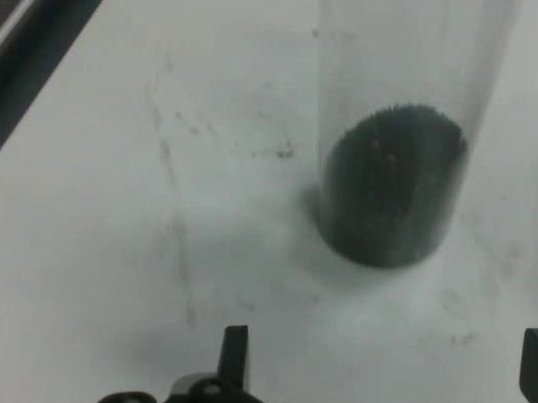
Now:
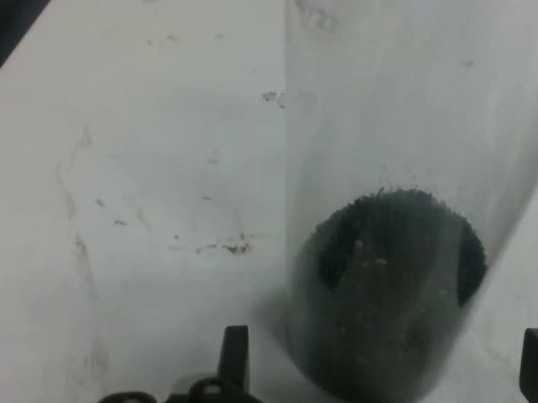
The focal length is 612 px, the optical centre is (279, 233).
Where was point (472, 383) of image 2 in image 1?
[457, 257]
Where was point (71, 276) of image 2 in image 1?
[158, 169]
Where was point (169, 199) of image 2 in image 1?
[232, 114]
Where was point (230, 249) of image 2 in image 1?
[279, 154]
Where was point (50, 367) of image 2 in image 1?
[144, 232]
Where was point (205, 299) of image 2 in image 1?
[258, 190]
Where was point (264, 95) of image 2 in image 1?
[313, 32]
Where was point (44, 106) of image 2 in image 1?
[133, 37]
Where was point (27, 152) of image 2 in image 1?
[122, 74]
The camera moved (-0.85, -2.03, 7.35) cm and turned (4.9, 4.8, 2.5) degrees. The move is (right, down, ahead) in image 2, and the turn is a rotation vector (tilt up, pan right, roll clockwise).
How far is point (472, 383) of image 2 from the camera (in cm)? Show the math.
Match in image 1: (457, 257)
Lens distortion: small
Corrected for the turn = (457, 257) rotated by (-4.9, -4.8, -2.5) degrees = (406, 302)
Shift in y = 302 - 383 = -81 px
Pixels from centre = 302 - 233 = 69 px
Depth = (focal length * move down - pixels from centre * move ahead) / shift = (612 * (-2.03) - 69 * 7.35) / (-81) = (-1242.36 - 507.15) / (-81) = -1749.51 / (-81) = 21.6 cm
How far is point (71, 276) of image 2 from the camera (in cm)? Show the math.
Match in image 1: (158, 169)
Lens distortion: small
Corrected for the turn = (158, 169) rotated by (-4.9, -4.8, -2.5) degrees = (103, 227)
Shift in y = 227 - 276 = -49 px
Pixels from centre = 227 - 233 = -6 px
Depth = (focal length * move down - pixels from centre * move ahead) / shift = (612 * (-2.03) - (-6) * 7.35) / (-49) = (-1242.36 - (-44.1)) / (-49) = -1198.26 / (-49) = 24.5 cm
